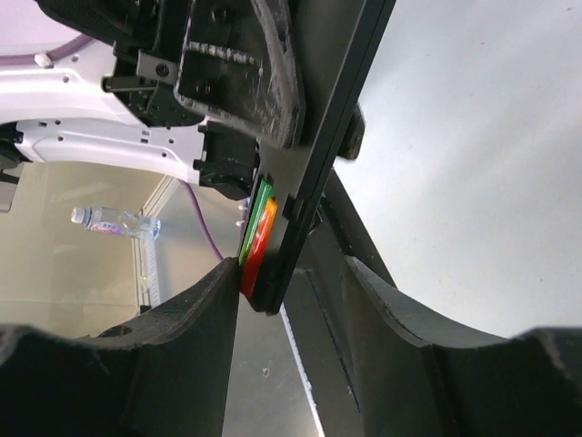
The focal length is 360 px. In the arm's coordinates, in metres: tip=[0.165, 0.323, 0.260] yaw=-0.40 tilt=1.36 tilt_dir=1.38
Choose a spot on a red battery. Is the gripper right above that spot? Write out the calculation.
Red battery: at (257, 248)
Going straight down, the gripper lands at: (292, 261)
Gap right in the picture ≈ 0.002 m
Gap up in the picture ≈ 0.001 m
Picture right, in the arm's axes = (cos(yaw), sin(yaw)) = (cos(-0.40), sin(-0.40)) = (0.921, -0.389)
Picture up, in the arm's axes = (-sin(yaw), cos(yaw)) = (0.389, 0.921)
Move = gap right × picture right + gap up × picture up = 0.002 × (0.921, -0.389) + 0.001 × (0.389, 0.921) = (0.002, 0.000) m
Goal = tip + move = (0.165, 0.323) + (0.002, 0.000) = (0.167, 0.323) m
Length of the move = √(0.002² + 0.000²) = 0.002 m
Lined up (within 0.02 m)? 0.002 < 0.02, so yes
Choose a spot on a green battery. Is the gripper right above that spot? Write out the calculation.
Green battery: at (258, 211)
Going straight down, the gripper lands at: (292, 261)
Gap right in the picture ≈ 0.005 m (measured in the arm's xy plane; from this camera angle, the point appears left of the landing spot)
Gap up in the picture ≈ 0.014 m
Picture right, in the arm's axes = (cos(yaw), sin(yaw)) = (cos(-0.40), sin(-0.40)) = (0.921, -0.389)
Picture up, in the arm's axes = (-sin(yaw), cos(yaw)) = (0.389, 0.921)
Move = gap right × picture right + gap up × picture up = 0.005 × (0.921, -0.389) + 0.014 × (0.389, 0.921) = (0.010, 0.011) m
Goal = tip + move = (0.165, 0.323) + (0.010, 0.011) = (0.175, 0.334) m
Length of the move = √(0.010² + 0.011²) = 0.015 m
Lined up (within 0.02 m)? 0.015 < 0.02, so yes
